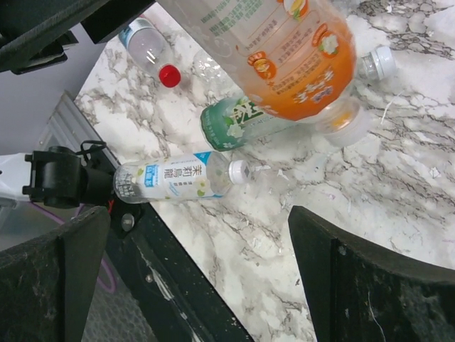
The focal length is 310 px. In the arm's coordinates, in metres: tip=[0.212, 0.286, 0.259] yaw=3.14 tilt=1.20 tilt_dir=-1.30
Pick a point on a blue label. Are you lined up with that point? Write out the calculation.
Blue label: at (203, 156)
Going straight down, the gripper lands at: (325, 230)
Error right in the picture ≈ -0.128 m
Error up in the picture ≈ 0.095 m
Picture right, in the arm's axes = (cos(yaw), sin(yaw)) = (cos(3.14), sin(3.14)) = (-1.000, 0.002)
Picture up, in the arm's axes = (-sin(yaw), cos(yaw)) = (-0.002, -1.000)
Move = error right × picture right + error up × picture up = -0.128 × (-1.000, 0.002) + 0.095 × (-0.002, -1.000) = (0.128, -0.095) m
Target = tip + move = (0.212, 0.286) + (0.128, -0.095) = (0.340, 0.191) m
Distance to move = √(0.128² + (-0.095)²) = 0.159 m
Lined up (within 0.02 m)? 0.159 ≥ 0.02, so no
